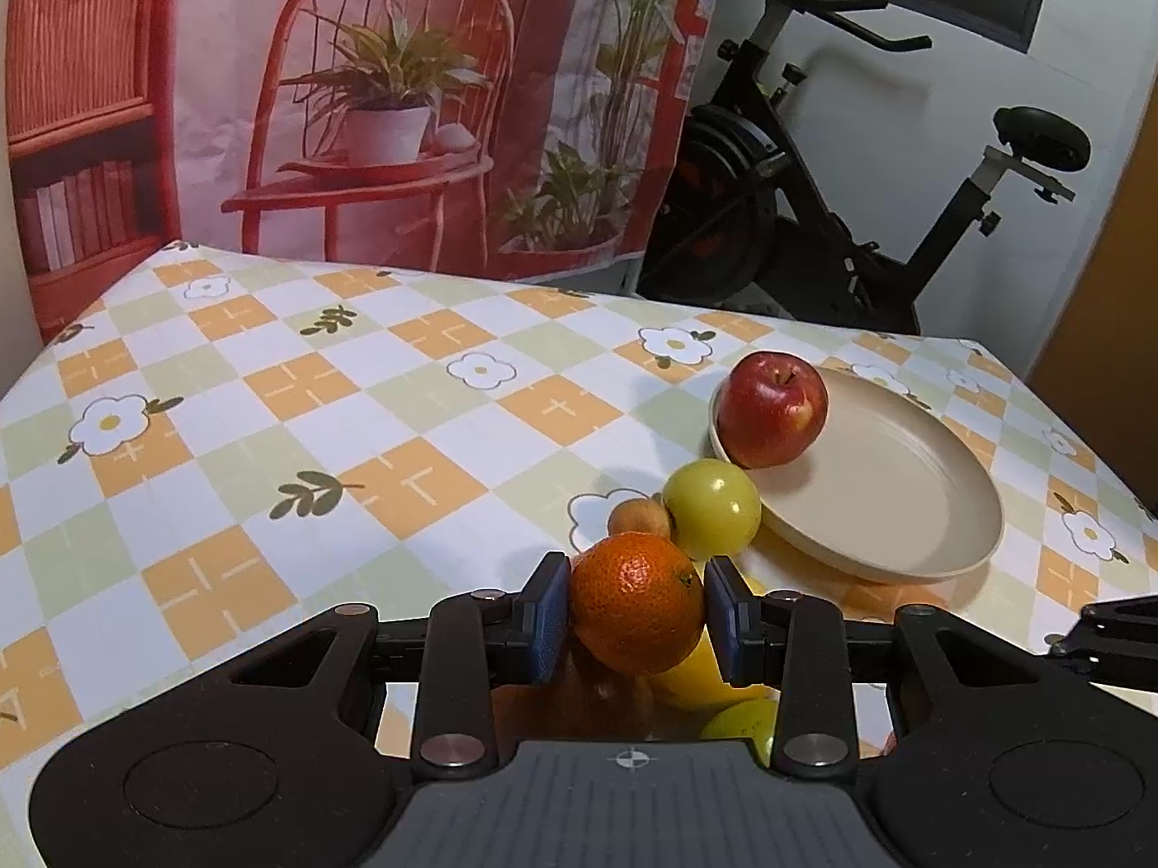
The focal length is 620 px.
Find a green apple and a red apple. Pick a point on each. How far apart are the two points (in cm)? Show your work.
Green apple: pixel (712, 499), depth ~ 26.7 cm
Red apple: pixel (772, 406), depth ~ 31.4 cm
Difference across the image ~ 5.6 cm
Depth difference = 31.4 - 26.7 = 4.7 cm
Distance = sqrt(difference across the image**2 + depth difference**2) = sqrt(5.6**2 + 4.7**2) = 7.3 cm
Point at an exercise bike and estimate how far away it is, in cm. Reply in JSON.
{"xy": [721, 238], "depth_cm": 138.4}
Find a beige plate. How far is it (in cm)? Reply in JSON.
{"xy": [891, 496], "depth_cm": 35.5}
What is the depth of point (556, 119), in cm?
97.9
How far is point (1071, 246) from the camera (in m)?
1.112
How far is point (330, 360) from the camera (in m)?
0.350
